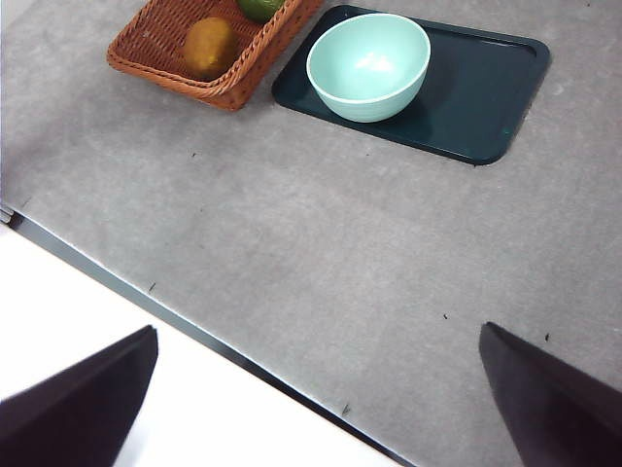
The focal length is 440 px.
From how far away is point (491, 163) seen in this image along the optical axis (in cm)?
40.8

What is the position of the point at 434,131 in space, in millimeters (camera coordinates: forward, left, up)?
(434, -115, 99)

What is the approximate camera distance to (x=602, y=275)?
1.123 feet

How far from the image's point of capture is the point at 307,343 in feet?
1.203

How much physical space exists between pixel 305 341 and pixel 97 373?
283mm

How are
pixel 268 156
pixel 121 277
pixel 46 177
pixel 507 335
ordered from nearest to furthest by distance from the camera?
1. pixel 507 335
2. pixel 121 277
3. pixel 268 156
4. pixel 46 177

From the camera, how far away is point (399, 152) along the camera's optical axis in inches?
17.21

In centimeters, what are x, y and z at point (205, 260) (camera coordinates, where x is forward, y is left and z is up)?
(42.5, 11.0, -2.7)

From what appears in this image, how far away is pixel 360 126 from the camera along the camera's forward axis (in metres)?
0.458

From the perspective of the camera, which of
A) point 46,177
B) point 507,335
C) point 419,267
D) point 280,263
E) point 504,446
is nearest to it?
point 507,335

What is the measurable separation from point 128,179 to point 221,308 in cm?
20.4

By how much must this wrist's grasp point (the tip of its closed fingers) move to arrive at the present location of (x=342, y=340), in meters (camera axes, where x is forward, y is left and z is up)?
(0.239, -0.019, -0.060)

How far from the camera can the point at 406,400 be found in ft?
1.087

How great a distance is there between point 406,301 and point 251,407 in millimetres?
153

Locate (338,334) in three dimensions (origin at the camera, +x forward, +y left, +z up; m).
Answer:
(0.365, -0.017, -0.085)

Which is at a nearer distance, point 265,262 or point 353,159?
point 265,262

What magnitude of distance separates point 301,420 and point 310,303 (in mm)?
94

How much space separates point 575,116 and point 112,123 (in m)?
0.514

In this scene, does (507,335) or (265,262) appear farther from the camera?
(265,262)

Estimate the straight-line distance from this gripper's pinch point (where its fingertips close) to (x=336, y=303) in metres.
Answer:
0.257

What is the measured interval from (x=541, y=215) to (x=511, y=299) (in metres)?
0.081

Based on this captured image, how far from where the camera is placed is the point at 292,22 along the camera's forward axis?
516 millimetres

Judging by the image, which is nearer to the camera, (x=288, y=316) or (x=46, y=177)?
(x=288, y=316)

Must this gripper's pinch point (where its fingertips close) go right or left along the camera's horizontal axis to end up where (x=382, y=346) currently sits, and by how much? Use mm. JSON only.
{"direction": "right", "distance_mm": 50}

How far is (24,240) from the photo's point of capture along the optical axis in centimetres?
48.7

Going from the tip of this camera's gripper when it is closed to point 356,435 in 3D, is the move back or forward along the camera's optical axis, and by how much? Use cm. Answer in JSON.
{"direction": "forward", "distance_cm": 20.7}

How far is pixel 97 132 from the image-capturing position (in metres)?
0.542
